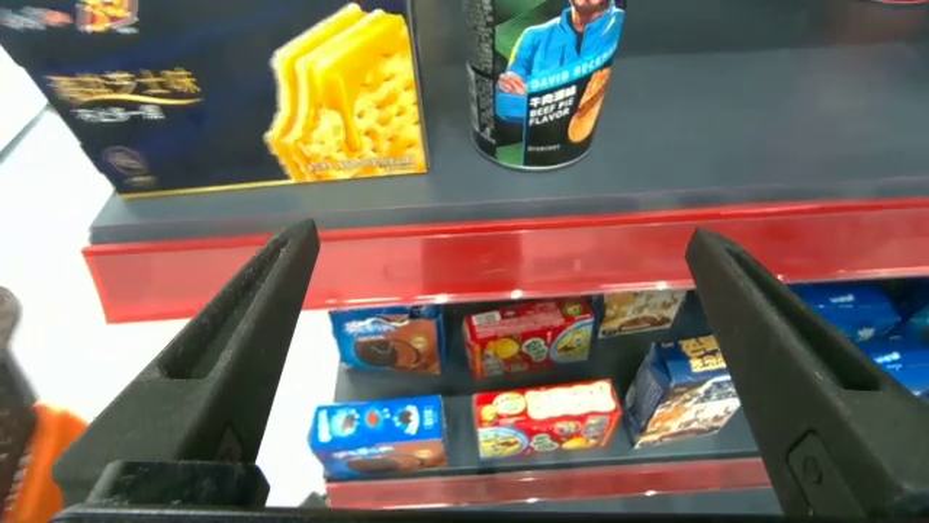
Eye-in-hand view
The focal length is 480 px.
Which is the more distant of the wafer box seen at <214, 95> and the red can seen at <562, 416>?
The red can.
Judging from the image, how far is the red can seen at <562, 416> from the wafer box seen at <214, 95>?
Roughly 450 mm.
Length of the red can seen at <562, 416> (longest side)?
Roughly 159 mm.
